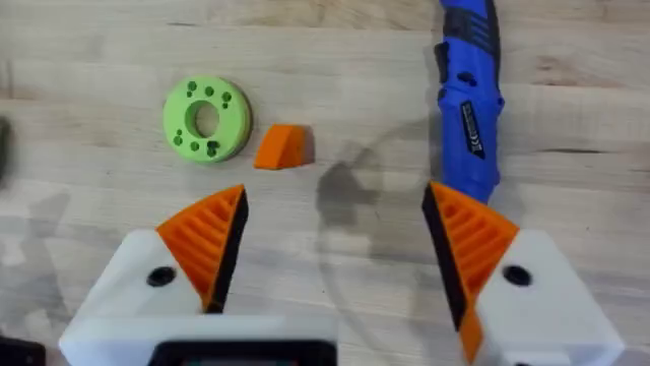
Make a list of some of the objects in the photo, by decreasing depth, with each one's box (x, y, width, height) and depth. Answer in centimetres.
- green round disc: [164, 76, 87, 87], 37.2 cm
- blue power tool: [435, 0, 70, 203], 30.9 cm
- orange plastic piece: [254, 124, 52, 46], 30.5 cm

